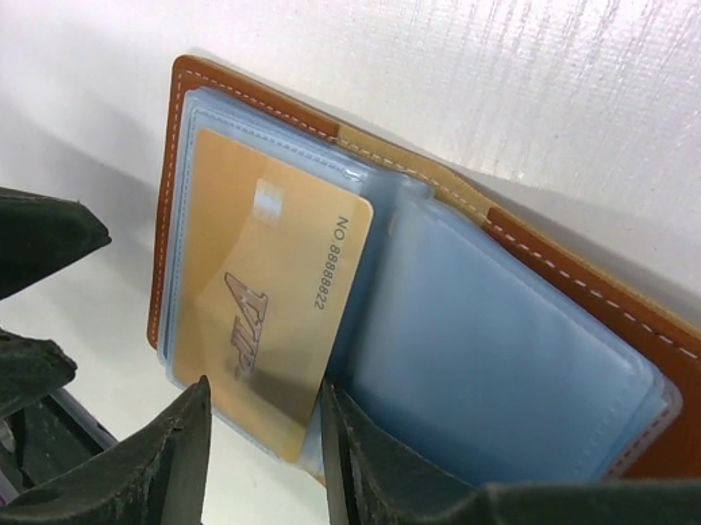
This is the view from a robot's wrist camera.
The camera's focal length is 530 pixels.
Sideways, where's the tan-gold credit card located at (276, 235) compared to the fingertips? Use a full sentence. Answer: With respect to the gripper tips, the lateral displacement of the tan-gold credit card is 3 mm to the right.
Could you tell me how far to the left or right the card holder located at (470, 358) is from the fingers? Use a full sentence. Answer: To be in line with the card holder located at (470, 358), the fingertips should slide 42 mm to the right.
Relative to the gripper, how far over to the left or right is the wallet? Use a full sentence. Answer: Measured left/right from the fingertips, the wallet sits 47 mm to the right.
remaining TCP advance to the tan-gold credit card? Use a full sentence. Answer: Looking down the gripper's axis, the fingertips are behind the tan-gold credit card by 21 mm.
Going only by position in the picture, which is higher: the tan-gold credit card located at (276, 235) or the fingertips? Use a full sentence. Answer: The tan-gold credit card located at (276, 235) is higher in the picture.
